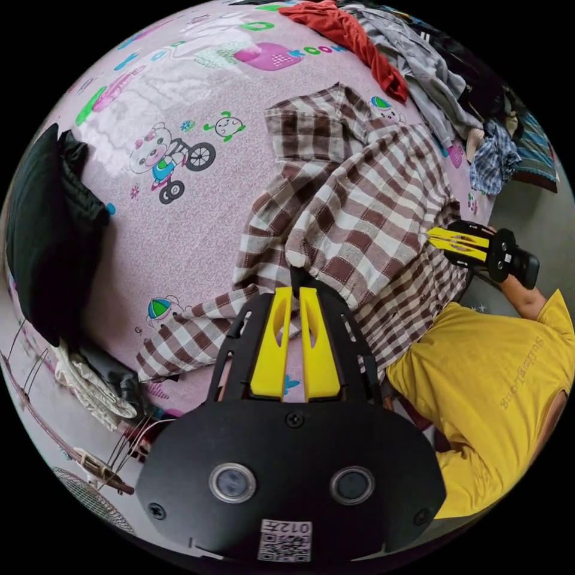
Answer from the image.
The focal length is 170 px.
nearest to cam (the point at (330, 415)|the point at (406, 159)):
The point at (330, 415).
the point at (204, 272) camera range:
303 mm.
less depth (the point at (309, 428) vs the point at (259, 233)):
The point at (309, 428).
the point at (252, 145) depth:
231 mm.
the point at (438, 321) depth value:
475 mm.
